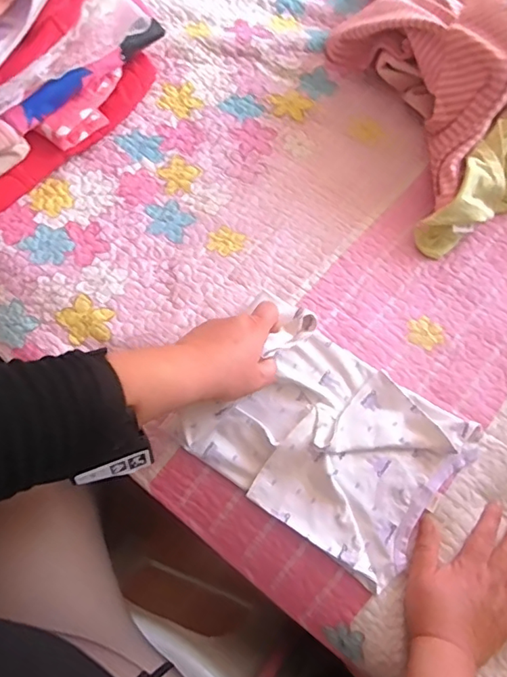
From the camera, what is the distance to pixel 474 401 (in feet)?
1.780

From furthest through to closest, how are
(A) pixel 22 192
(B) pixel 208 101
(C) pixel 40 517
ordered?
1. (B) pixel 208 101
2. (A) pixel 22 192
3. (C) pixel 40 517

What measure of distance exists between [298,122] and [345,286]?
0.243 metres

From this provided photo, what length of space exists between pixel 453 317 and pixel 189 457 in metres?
0.331

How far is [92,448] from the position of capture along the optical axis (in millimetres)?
382

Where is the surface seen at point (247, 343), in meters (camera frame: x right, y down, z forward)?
(-0.005, 0.005, 0.468)

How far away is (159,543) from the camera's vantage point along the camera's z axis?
2.952 ft

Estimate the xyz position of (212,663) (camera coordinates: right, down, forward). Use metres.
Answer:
(-0.043, 0.344, 0.543)

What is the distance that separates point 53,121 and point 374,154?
38.6 centimetres

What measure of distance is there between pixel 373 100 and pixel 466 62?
138 millimetres

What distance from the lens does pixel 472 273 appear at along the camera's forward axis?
59.9 centimetres

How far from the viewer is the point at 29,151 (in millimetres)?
604

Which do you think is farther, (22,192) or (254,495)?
(22,192)

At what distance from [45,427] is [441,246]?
1.559ft

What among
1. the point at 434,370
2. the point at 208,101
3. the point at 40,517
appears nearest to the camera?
the point at 40,517

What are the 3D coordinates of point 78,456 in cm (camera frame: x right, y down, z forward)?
(-12.5, 8.5, 37.5)

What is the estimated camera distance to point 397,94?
68.5cm

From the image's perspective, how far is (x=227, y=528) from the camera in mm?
522

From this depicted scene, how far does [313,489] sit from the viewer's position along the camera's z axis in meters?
0.505

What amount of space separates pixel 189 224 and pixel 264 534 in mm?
356

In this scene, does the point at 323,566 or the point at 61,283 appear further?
the point at 61,283

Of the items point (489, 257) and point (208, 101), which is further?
point (208, 101)

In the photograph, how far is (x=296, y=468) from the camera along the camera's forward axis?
510mm
